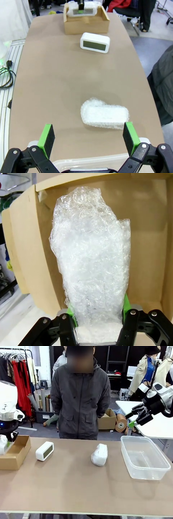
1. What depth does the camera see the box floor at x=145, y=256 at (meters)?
0.216 metres.
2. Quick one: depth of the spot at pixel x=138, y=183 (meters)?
0.175 metres.
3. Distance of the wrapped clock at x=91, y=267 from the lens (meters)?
0.094 metres.
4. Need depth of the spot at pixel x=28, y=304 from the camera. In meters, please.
1.381 metres.
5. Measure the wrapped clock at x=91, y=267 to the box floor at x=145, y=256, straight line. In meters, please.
0.159 metres.
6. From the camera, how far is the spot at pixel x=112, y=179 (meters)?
0.176 metres.
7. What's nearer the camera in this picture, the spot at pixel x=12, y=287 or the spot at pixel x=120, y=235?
The spot at pixel x=120, y=235.
